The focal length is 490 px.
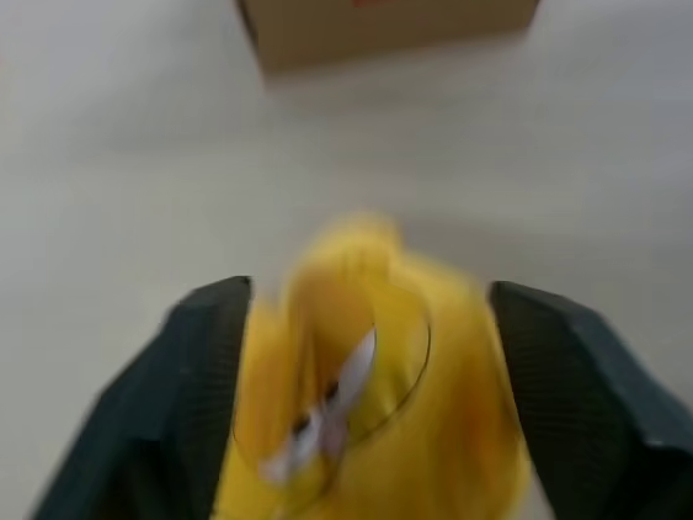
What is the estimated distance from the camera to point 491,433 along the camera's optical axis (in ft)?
0.30

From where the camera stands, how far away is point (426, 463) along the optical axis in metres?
0.10

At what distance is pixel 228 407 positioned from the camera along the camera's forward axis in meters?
0.08

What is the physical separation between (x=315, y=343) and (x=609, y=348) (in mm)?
70

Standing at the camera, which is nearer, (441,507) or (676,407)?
(676,407)

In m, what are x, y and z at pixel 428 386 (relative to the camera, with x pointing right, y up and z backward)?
(0.018, -0.028, -0.106)

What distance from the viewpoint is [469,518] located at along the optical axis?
9.0 centimetres

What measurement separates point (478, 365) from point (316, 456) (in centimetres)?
4.2

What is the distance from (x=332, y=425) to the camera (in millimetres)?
111

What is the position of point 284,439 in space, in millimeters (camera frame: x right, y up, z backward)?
(-15, -43, -116)

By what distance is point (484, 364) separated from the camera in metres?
0.10

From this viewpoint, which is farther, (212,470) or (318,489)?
(318,489)

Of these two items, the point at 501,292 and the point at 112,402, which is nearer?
the point at 112,402

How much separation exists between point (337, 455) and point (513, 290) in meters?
0.05

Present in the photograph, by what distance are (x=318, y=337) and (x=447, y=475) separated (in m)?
0.04

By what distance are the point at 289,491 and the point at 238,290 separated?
0.05 m

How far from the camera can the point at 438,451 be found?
97mm

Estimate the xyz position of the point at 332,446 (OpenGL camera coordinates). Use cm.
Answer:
(-0.3, -4.2, -10.9)

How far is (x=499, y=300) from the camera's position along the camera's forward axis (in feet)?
0.31

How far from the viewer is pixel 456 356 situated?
4.20 inches

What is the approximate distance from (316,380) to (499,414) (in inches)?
1.77
